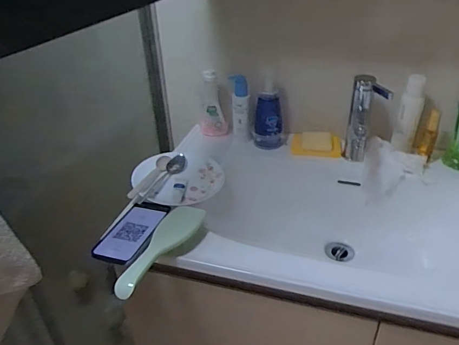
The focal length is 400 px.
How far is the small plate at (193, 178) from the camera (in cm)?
82.0
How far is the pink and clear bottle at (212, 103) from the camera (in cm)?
95.5
